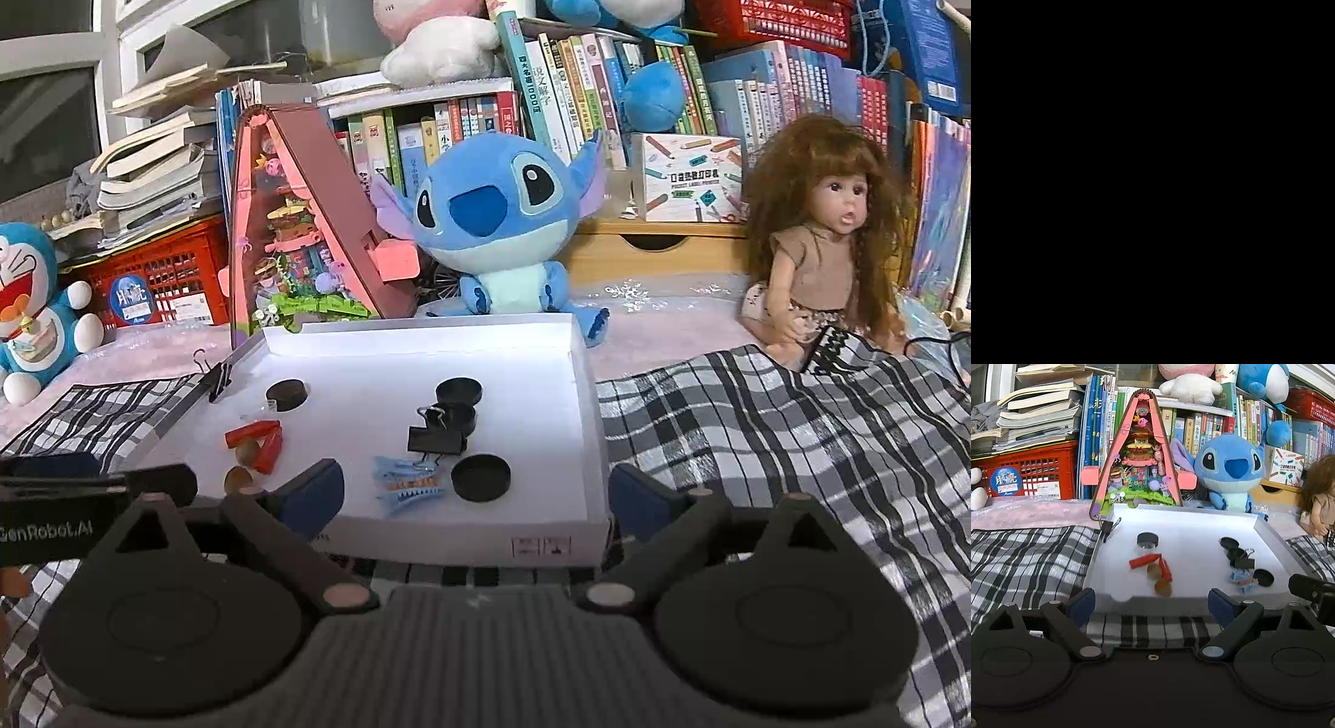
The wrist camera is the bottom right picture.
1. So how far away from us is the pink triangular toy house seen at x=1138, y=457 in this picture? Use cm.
about 35.1cm
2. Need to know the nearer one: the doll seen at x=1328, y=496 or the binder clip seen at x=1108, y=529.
the binder clip
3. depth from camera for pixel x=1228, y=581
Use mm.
about 265mm
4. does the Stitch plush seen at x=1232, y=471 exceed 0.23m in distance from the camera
yes
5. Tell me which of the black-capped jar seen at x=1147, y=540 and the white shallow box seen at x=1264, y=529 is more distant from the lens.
the white shallow box
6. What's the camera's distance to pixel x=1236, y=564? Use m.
about 0.279m
